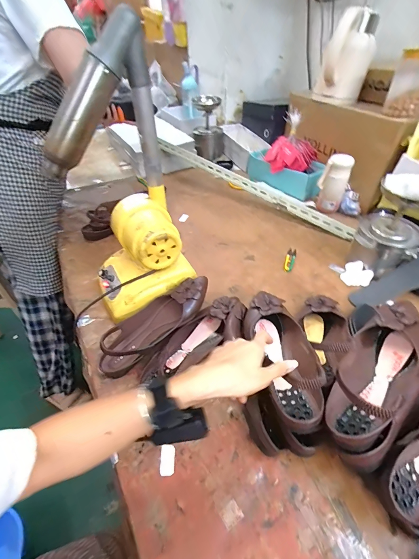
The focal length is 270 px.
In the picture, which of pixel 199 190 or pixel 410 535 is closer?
pixel 410 535

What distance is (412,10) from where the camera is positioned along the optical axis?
0.829m

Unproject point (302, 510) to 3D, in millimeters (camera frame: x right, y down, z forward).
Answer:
(126, 313, 367)

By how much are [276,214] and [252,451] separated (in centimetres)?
70.3

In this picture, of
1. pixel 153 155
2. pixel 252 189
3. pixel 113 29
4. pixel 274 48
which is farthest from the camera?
pixel 274 48

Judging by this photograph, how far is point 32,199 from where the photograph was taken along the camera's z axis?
2.509 feet

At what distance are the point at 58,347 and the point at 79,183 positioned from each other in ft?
2.421

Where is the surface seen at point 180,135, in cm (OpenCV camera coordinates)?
(-14.5, -73.4, 137.6)

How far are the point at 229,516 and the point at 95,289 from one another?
531 millimetres

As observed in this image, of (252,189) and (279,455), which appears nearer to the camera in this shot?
(279,455)

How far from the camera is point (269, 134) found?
3.666ft

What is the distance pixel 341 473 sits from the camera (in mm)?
399

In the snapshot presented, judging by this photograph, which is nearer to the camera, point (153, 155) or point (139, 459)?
point (139, 459)

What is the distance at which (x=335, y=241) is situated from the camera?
0.787 m

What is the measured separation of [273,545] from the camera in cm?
34.4

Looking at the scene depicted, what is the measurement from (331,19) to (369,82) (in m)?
0.362

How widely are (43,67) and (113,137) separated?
69.1cm

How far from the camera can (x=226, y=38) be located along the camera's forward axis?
1.110m

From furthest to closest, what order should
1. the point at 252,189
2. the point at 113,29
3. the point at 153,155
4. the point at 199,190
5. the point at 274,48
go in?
the point at 274,48, the point at 199,190, the point at 252,189, the point at 153,155, the point at 113,29

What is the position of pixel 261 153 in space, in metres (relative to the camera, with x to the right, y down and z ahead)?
(0.206, -0.503, 1.081)

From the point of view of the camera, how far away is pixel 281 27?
3.751ft

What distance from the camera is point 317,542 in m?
0.346

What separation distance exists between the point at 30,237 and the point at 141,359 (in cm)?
58.6
